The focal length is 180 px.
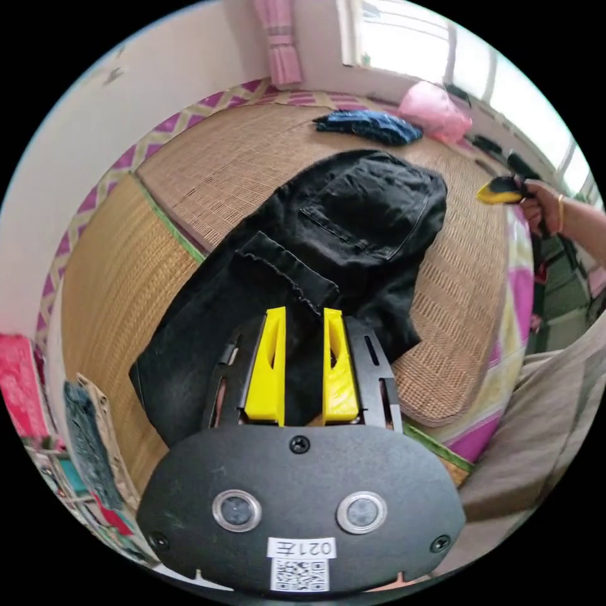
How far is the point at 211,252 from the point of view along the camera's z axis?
313 millimetres

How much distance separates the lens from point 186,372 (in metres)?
0.236

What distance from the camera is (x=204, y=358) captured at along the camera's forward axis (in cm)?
24.3

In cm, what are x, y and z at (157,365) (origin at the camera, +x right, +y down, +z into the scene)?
(-26.4, 10.0, 24.1)

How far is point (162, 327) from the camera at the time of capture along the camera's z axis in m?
0.265

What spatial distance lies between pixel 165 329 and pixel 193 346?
0.076 meters

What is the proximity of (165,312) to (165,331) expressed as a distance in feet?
0.112

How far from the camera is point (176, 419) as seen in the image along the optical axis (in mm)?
216

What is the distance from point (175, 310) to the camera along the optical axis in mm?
271

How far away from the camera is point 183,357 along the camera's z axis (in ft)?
0.803

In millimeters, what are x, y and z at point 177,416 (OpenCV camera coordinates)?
(-215, 180, 216)

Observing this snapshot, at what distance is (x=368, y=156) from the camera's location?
36.2 centimetres

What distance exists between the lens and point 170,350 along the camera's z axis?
0.818ft

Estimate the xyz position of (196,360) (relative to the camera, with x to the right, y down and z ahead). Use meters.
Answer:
(-0.172, 0.081, 0.243)
